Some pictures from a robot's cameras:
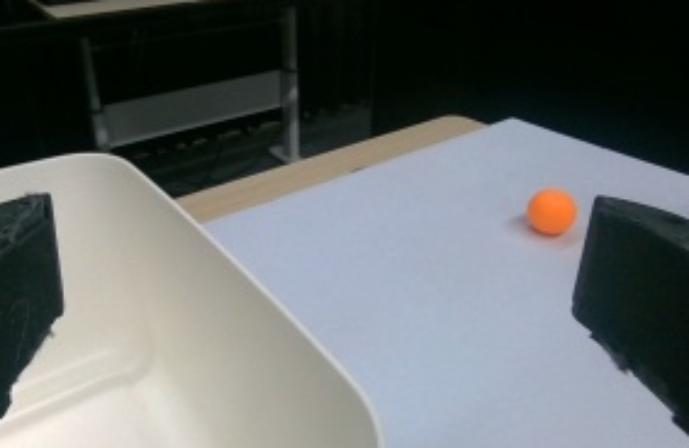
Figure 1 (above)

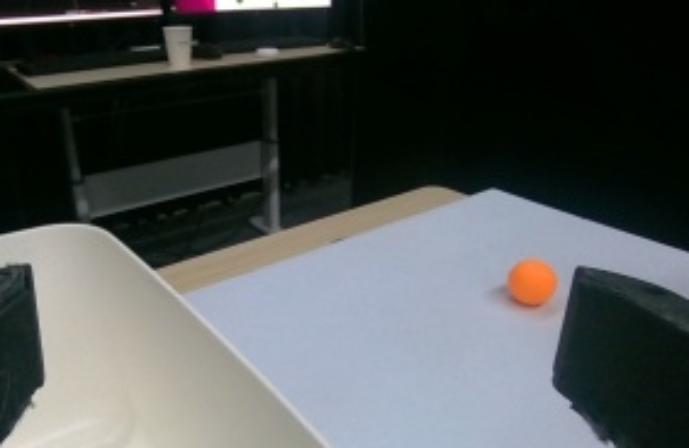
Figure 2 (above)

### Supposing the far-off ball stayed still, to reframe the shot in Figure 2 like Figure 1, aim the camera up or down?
Down

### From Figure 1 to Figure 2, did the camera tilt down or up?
Up

